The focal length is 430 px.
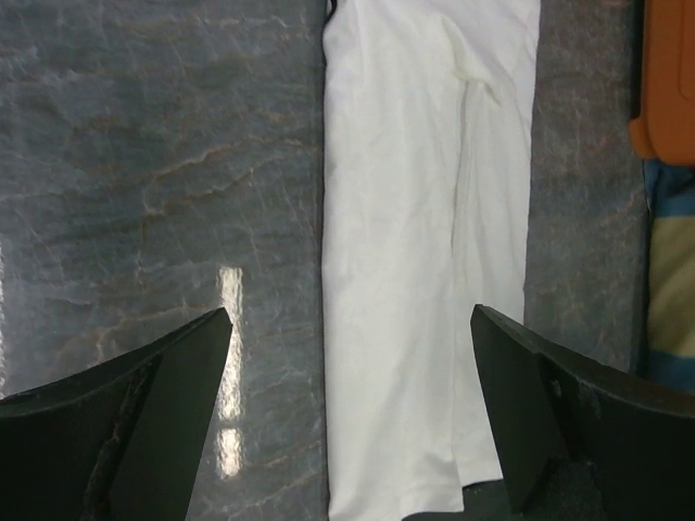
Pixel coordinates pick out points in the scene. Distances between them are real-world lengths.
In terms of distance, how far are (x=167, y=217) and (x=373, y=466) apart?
25.2 centimetres

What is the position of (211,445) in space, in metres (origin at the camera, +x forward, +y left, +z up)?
(0.284, 0.096, -0.123)

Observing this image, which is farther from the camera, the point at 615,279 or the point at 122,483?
the point at 615,279

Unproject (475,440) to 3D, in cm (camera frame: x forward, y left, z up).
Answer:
(42.7, -12.3, -18.0)

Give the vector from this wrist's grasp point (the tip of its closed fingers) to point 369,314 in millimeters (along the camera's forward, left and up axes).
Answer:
(197, -15, -24)

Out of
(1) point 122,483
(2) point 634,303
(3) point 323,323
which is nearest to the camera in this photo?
(1) point 122,483

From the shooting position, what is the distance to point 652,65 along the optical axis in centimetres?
54.2

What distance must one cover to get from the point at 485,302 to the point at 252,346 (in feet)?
0.796

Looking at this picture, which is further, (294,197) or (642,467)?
(294,197)

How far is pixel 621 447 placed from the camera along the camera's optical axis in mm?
65

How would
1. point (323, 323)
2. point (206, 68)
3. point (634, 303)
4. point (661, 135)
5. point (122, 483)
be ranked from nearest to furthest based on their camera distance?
point (122, 483) → point (206, 68) → point (323, 323) → point (661, 135) → point (634, 303)

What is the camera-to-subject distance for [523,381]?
0.102 meters

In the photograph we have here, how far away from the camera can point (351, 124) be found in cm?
31.9

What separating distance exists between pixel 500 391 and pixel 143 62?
0.850 ft

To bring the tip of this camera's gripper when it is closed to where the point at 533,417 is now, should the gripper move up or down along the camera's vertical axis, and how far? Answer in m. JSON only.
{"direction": "down", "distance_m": 0.017}

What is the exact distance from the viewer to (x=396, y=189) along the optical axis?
0.347 m

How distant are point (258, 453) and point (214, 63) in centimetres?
26.7

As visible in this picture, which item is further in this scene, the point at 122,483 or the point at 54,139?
the point at 54,139

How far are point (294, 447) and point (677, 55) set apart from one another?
24.59 inches

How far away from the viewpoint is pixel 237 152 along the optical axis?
0.925 feet

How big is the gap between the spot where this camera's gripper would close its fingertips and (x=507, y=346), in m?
0.056

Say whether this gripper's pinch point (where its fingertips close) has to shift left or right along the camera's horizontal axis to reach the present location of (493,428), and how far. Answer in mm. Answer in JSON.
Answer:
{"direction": "right", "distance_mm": 43}

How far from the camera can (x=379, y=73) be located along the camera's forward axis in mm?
327

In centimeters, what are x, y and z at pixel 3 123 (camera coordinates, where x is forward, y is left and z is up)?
(21.4, 17.8, 7.1)

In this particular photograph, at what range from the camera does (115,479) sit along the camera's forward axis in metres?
0.078

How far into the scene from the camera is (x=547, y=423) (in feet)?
0.295

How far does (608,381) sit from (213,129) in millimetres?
260
